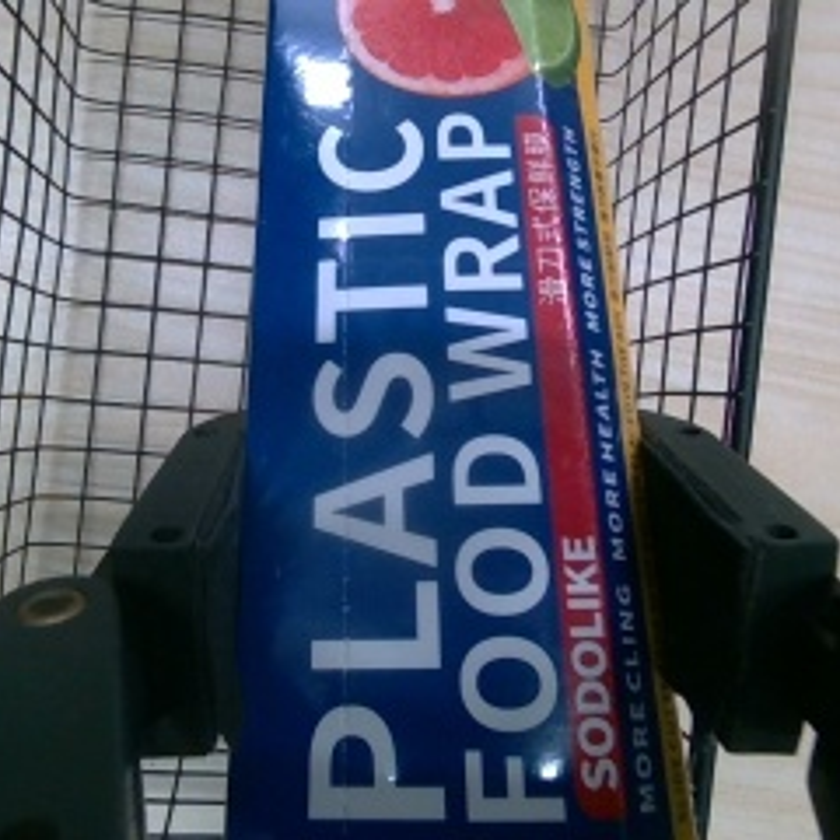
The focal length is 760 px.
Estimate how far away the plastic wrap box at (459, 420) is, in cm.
8.3
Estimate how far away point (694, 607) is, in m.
0.08
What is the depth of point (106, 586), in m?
0.07
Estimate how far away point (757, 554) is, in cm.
7.0
